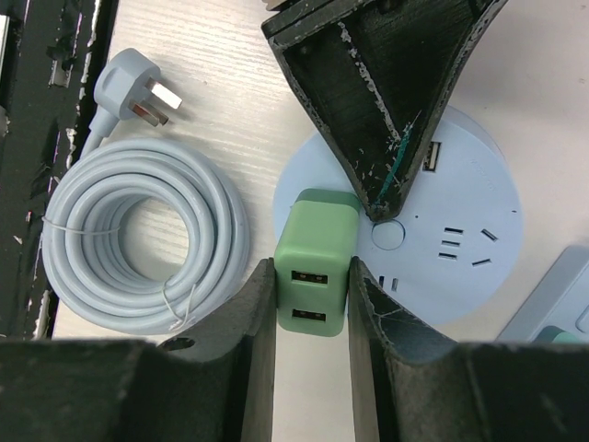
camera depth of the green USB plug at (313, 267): 5.2 inches
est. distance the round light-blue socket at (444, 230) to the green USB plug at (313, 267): 2.7 inches
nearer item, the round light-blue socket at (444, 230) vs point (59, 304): The round light-blue socket at (444, 230)
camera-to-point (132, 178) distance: 8.7 inches
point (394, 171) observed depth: 5.8 inches
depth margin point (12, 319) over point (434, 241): 3.4 inches
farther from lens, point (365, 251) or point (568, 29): Point (568, 29)
